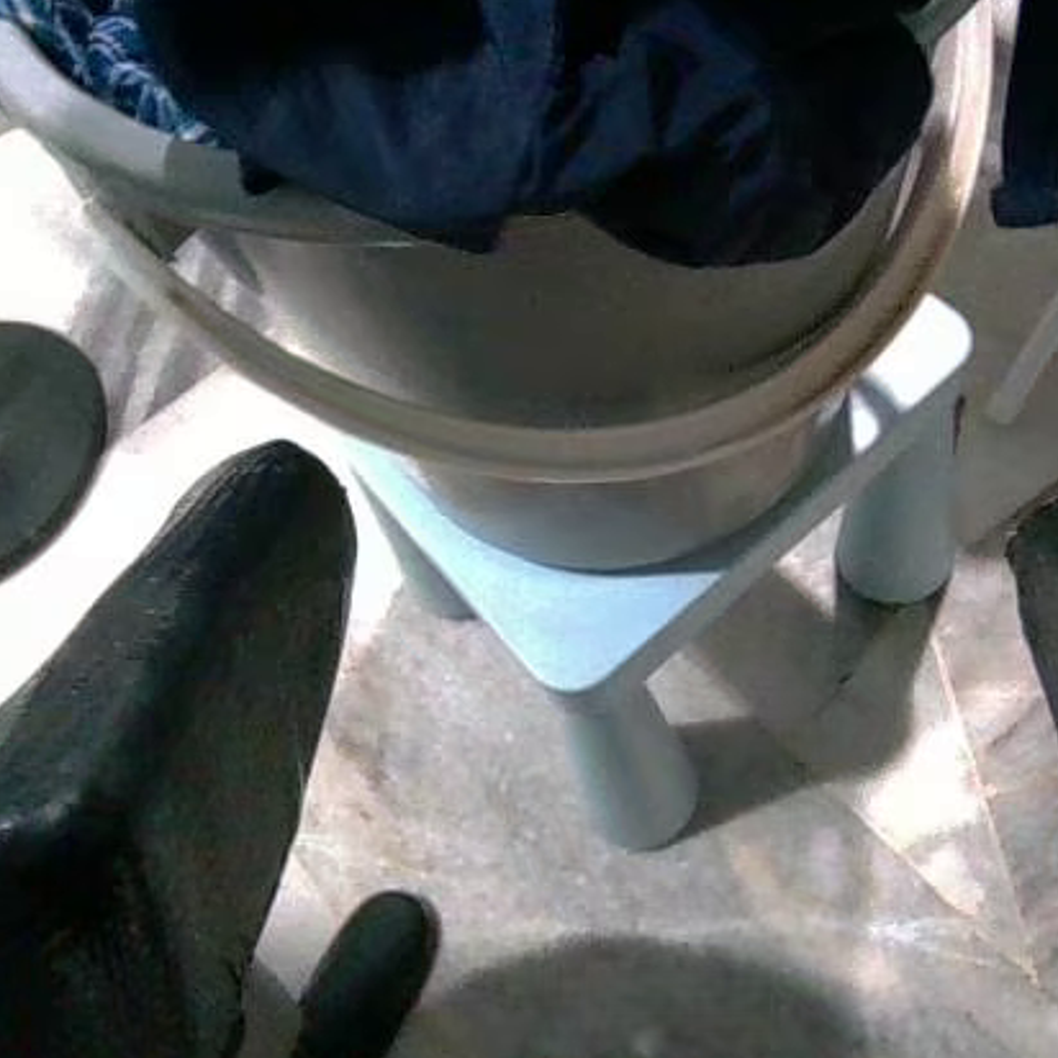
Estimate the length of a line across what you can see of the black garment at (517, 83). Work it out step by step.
Real size ~ 15.7 cm
Endpoints: (168, 83), (928, 83)
Size in pixels = 928 - 168 = 760 px
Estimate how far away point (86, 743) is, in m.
0.061
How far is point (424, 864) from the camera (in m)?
0.736
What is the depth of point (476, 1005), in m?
0.693
